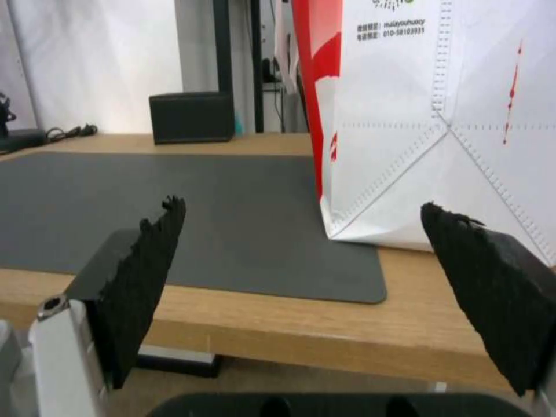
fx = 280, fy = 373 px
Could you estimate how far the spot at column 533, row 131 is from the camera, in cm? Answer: 22.8 centimetres
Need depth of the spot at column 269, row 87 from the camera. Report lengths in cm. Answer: 194.2 centimetres
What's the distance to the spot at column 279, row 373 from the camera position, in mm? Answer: 1158 millimetres
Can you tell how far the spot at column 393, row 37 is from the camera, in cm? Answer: 24.5 centimetres
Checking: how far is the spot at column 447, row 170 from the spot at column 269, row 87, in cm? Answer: 180.2 centimetres
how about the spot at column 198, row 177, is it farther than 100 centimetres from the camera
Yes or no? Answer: No
